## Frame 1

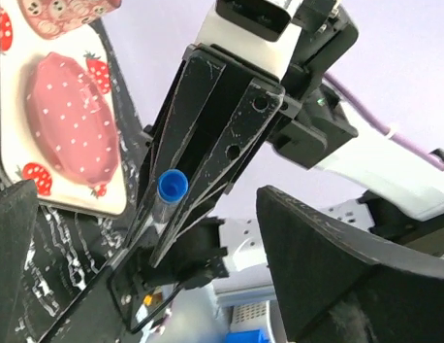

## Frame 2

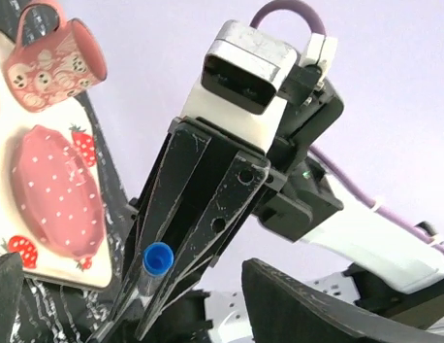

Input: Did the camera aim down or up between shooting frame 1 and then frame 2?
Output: Up
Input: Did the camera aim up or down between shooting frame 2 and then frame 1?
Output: Down
